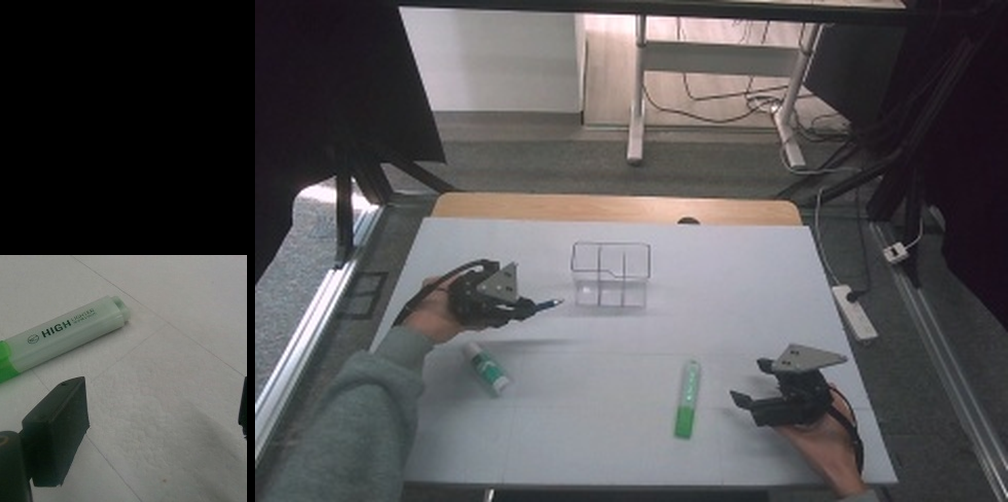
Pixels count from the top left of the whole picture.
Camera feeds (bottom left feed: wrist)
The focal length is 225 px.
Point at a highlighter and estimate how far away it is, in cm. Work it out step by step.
Pixel: (31, 344)
Edge pixels: (25, 332), (39, 364)
Size in the image = sqrt((39 - 25)^2 + (364 - 332)^2) = 35 px
Physical size: about 2.2 cm
Depth = focal length * physical size / size in the image = 225 * 2.2 / 35 = 14.1 cm
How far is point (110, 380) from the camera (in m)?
0.14
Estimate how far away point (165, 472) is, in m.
0.11
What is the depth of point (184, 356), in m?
0.15
